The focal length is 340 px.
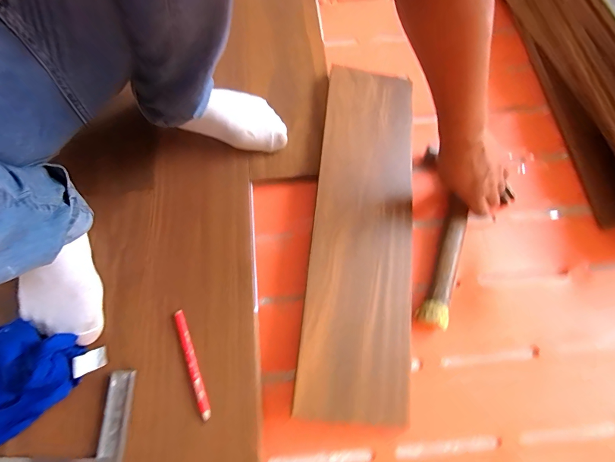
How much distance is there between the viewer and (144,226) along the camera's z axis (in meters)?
0.527

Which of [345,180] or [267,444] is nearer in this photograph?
[267,444]

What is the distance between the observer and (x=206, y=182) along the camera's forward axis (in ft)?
1.813

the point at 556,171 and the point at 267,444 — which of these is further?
the point at 556,171

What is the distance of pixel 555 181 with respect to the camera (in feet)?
1.870

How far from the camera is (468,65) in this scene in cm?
35.6

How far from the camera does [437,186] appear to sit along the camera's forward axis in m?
0.546

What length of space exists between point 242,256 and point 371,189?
225 mm

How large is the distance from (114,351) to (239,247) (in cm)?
21.9

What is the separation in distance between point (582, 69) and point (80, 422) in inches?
36.23

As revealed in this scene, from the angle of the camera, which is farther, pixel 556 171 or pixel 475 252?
pixel 556 171

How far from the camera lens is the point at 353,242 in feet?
1.611

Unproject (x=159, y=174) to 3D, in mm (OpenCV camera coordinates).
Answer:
(-242, -92, 552)

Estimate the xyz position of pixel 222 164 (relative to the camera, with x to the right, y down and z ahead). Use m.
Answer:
(-0.141, -0.110, 0.560)

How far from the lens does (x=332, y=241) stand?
490 millimetres

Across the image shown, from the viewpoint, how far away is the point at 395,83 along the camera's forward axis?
0.606 m

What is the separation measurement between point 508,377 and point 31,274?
654 mm

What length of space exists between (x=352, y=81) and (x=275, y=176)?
8.77 inches

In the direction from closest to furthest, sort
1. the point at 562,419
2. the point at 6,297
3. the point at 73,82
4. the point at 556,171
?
the point at 73,82 → the point at 562,419 → the point at 6,297 → the point at 556,171

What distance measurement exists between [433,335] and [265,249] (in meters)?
0.276

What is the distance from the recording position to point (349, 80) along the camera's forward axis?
593mm

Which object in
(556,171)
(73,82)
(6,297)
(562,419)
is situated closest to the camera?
(73,82)

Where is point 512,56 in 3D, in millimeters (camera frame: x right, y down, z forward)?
(408, -348, 673)
